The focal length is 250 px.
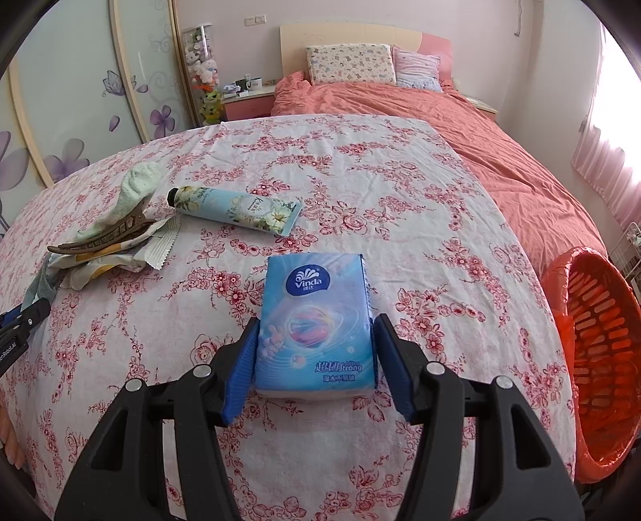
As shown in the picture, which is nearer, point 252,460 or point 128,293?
point 252,460

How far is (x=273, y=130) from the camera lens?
0.990 feet

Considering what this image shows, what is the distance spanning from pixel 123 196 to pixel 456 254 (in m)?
0.259

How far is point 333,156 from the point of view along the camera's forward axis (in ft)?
0.814

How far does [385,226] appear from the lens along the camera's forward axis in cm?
18.3

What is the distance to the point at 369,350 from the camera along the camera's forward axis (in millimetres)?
98

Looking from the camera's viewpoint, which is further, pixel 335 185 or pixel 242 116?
pixel 242 116

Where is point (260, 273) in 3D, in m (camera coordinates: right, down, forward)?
(-0.039, 0.007, 0.158)

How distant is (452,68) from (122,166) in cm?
269.5

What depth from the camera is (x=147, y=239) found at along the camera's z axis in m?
0.161

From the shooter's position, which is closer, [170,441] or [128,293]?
[170,441]

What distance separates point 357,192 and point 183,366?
186mm

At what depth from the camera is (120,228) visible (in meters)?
0.154

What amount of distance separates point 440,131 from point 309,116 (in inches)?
38.60

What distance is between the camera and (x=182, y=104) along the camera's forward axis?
1.626 m

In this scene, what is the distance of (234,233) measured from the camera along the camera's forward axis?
180 millimetres

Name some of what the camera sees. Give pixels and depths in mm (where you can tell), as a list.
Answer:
- floral hand-cream tube (236, 209): 175 mm
- salmon duvet (460, 132): 1003 mm
- blue Vinda tissue pack (314, 321): 107 mm
- floral bedspread (420, 209): 195 mm
- orange basket (593, 341)

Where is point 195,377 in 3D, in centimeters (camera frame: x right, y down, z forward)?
(-4.1, 3.8, 6.8)
